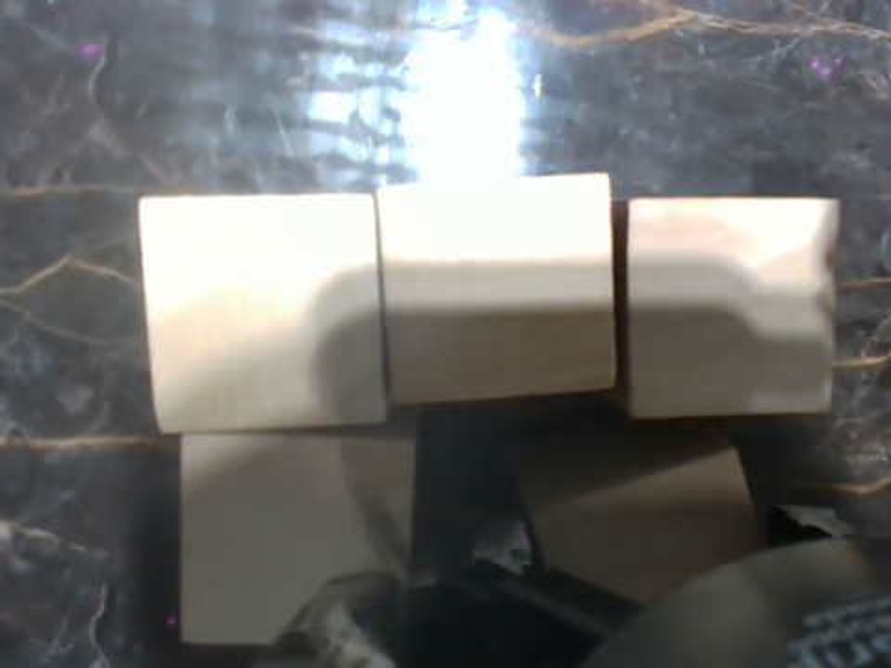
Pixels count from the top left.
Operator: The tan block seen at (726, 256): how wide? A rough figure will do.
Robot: roughly 5 cm
